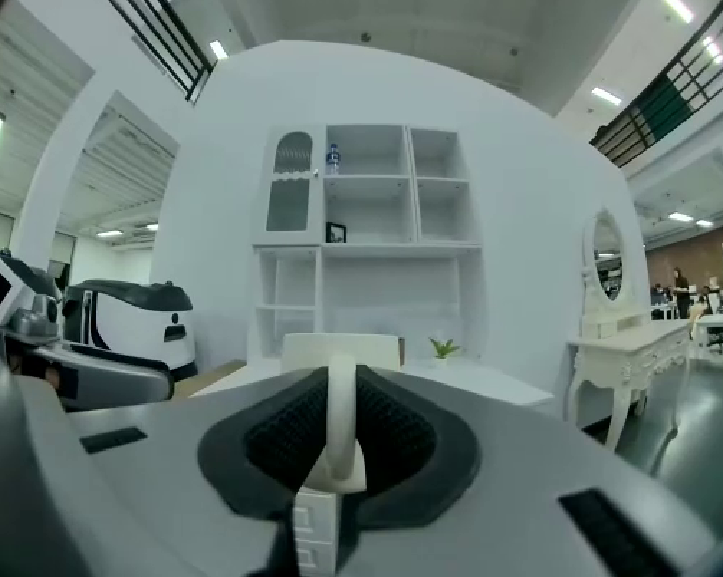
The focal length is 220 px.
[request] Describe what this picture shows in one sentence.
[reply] A fisheye view over a grey robotic device shows a white desk with a shelving unit against a white wall, with a white vanity table on the right and a black-and-white machine on the left.
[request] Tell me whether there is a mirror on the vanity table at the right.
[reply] Yes, the vanity table has an oval mirror.
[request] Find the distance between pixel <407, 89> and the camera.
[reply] About 1204 mm
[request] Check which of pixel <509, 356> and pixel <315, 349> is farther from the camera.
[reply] Pixel <509, 356>
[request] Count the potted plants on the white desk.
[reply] One potted plant.
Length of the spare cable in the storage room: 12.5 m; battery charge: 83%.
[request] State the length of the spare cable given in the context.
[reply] The spare cable is 12.5 m long.
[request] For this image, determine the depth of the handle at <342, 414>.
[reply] About 110 mm
